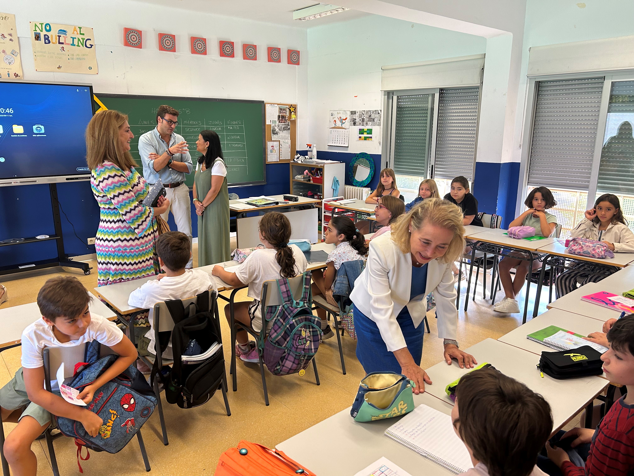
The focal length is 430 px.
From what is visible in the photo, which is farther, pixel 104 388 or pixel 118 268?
pixel 118 268

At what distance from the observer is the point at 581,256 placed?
3.45 meters

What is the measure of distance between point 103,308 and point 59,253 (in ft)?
11.6

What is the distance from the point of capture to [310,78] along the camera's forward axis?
746cm

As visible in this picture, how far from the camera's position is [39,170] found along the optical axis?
484 centimetres

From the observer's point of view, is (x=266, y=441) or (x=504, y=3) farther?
(x=504, y=3)

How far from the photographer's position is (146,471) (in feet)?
6.98

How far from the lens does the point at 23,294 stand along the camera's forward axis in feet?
14.8

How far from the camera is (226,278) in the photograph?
2723 mm

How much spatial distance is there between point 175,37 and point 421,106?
3.55 metres

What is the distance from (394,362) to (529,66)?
4.52 m

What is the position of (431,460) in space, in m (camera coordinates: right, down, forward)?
(0.34, 0.65, 1.25)

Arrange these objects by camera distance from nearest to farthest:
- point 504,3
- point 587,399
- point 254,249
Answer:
point 587,399 → point 254,249 → point 504,3

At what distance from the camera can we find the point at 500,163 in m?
5.08

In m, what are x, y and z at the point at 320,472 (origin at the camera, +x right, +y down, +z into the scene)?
(0.01, 0.65, 1.19)

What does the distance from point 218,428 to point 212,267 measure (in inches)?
42.1

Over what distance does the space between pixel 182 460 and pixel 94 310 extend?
2.95ft

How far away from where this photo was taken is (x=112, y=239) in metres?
2.68

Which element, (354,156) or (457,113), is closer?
(457,113)

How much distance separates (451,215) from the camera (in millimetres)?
1566

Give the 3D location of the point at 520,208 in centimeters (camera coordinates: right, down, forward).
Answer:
(257, -37, 541)

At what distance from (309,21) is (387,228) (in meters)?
4.61

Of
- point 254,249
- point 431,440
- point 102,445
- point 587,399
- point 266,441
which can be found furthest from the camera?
point 254,249
